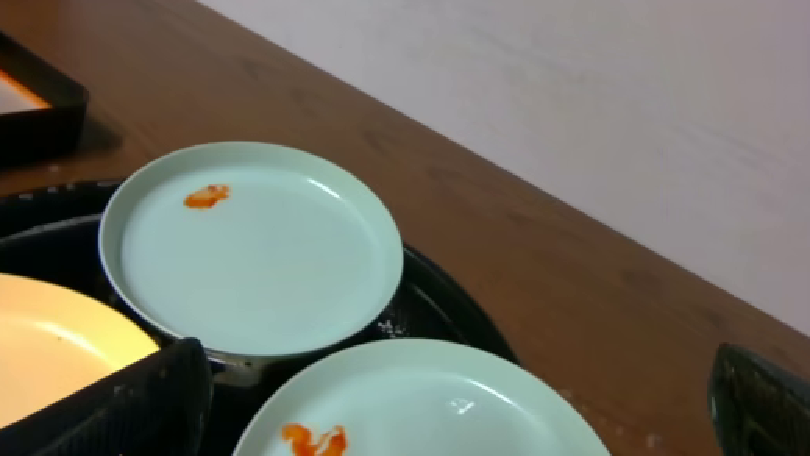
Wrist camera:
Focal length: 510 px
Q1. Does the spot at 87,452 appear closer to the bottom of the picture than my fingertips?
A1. Yes.

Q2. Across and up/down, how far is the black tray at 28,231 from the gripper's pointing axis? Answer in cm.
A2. Left 25.3 centimeters / down 7.0 centimeters.

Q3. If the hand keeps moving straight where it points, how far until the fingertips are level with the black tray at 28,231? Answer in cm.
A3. 19.0 centimeters.

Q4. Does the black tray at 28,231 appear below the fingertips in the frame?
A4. No.

